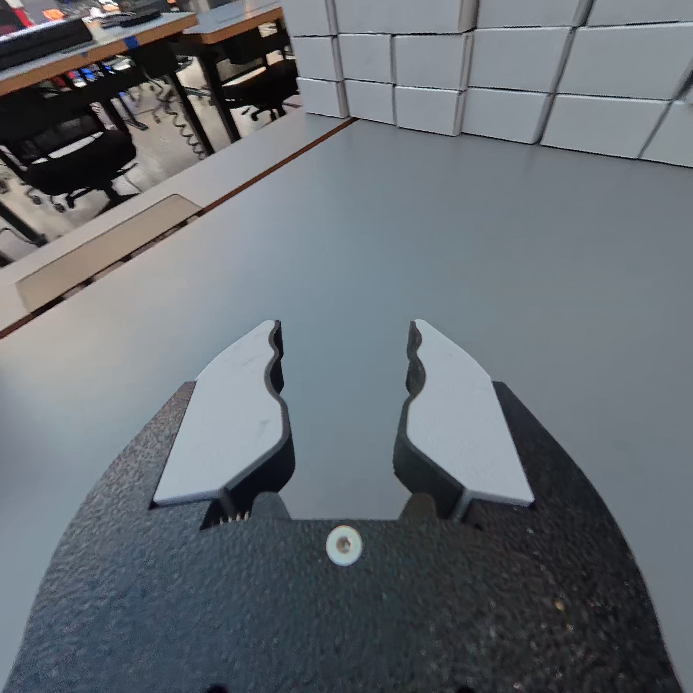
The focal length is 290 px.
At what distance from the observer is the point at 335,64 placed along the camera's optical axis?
48.1cm

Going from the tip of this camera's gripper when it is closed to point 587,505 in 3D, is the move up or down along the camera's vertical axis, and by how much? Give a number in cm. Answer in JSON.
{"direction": "down", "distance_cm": 4.3}

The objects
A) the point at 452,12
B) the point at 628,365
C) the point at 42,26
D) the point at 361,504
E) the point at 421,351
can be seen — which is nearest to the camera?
the point at 421,351

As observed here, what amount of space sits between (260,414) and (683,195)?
45.1 centimetres

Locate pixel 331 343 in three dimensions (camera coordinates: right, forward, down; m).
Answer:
(-0.014, 0.258, -0.002)

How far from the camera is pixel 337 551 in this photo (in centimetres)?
5.1

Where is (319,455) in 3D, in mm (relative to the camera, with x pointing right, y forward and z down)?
(-19, 205, 77)

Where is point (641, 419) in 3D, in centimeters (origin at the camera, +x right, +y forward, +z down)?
(18.7, 18.4, 4.6)

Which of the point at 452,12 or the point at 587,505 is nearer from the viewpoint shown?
the point at 587,505

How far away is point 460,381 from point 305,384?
166 millimetres

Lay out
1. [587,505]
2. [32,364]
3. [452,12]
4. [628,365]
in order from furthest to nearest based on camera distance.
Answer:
[452,12] > [32,364] > [628,365] > [587,505]

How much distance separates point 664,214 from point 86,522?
0.451m

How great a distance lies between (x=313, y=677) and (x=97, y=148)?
7.145 feet

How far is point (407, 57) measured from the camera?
40.3 cm

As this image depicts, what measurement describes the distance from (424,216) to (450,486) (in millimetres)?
339

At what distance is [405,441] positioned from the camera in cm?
7.1

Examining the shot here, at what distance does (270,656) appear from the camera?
0.038 m

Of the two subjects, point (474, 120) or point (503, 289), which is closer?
point (503, 289)

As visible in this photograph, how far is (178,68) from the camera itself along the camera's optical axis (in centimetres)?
128.2

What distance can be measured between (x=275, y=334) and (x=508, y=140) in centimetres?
47.6

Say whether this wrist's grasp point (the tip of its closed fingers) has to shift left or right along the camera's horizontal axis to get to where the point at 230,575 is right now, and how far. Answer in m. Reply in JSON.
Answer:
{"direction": "left", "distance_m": 0.018}

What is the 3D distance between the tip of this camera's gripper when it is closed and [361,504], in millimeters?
118

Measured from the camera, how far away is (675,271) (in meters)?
0.242

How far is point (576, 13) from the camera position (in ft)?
0.951

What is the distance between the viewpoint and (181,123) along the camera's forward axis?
9.945 ft

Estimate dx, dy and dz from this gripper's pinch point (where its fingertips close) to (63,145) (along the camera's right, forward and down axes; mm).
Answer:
(-1542, 1443, -1083)

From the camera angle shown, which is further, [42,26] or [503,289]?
[42,26]
